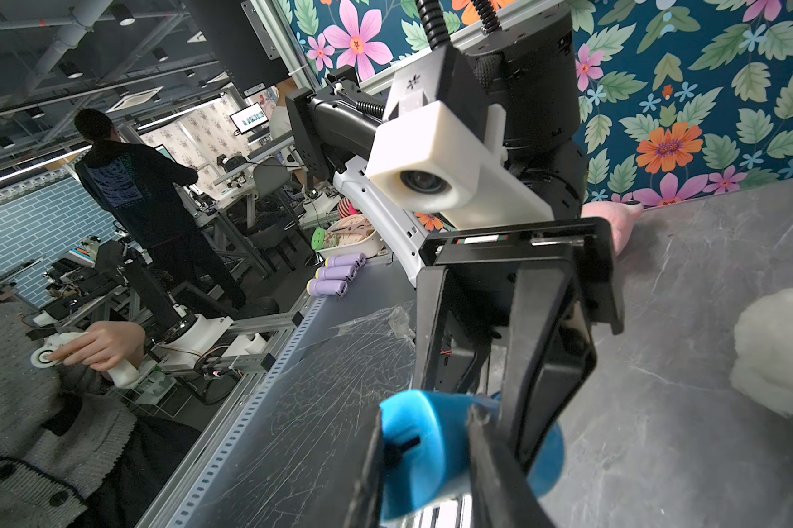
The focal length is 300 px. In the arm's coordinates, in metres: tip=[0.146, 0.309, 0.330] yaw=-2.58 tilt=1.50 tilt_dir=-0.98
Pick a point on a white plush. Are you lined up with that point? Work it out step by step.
White plush: pixel (762, 376)
Where the gripper would land if it went straight down: (420, 423)
Error right in the picture ≈ 0.237 m
Error up in the picture ≈ 0.129 m
Picture right, in the arm's axes = (cos(yaw), sin(yaw)) = (cos(-2.58), sin(-2.58)) = (-0.846, -0.533)
Picture up, in the arm's axes = (-sin(yaw), cos(yaw)) = (0.533, -0.846)
Move = error right × picture right + error up × picture up = 0.237 × (-0.846, -0.533) + 0.129 × (0.533, -0.846) = (-0.132, -0.235) m
Target = tip + move = (0.146, 0.309) + (-0.132, -0.235) = (0.014, 0.074) m
Length of the move = √((-0.132)² + (-0.235)²) = 0.270 m
Lined up (within 0.02 m)? 0.270 ≥ 0.02, so no
